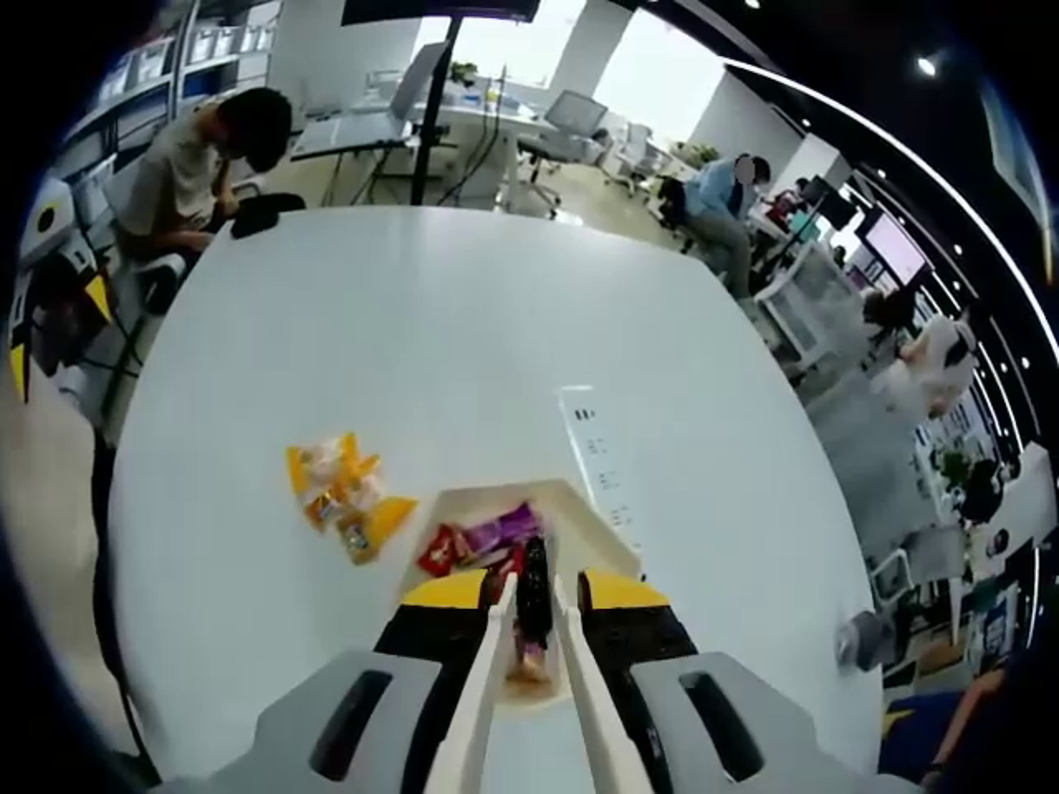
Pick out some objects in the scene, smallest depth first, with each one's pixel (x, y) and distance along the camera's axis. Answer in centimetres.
red candy wrapper: [439, 558]; 25.3 cm
purple candy wrapper: [518, 525]; 29.1 cm
white power strip: [601, 463]; 37.9 cm
white office chair: [575, 116]; 198.6 cm
green potted plant: [697, 156]; 275.5 cm
white office chair: [632, 157]; 317.8 cm

